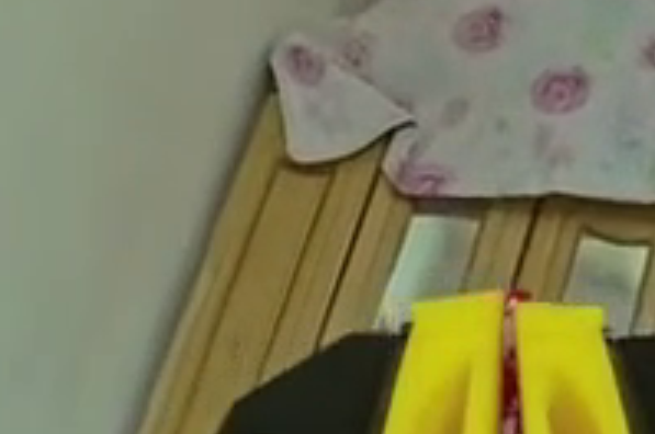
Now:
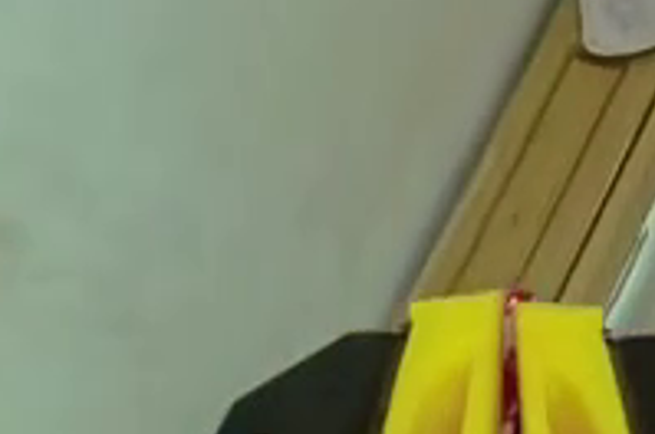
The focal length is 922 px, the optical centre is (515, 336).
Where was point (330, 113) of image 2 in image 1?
[21, 259]
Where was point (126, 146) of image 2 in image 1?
out of view
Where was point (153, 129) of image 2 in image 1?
out of view
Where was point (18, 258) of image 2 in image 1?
out of view
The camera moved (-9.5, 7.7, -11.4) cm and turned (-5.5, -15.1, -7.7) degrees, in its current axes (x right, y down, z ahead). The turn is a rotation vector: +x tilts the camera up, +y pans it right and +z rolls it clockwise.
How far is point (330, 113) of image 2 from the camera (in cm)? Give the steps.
In image 1: (21, 259)
Lens distortion: too large to triangulate
Estimated depth ≈ 243.2 cm
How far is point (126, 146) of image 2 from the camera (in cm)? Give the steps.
In image 1: out of view, so can't triangulate
Estimated depth ≈ 191.1 cm
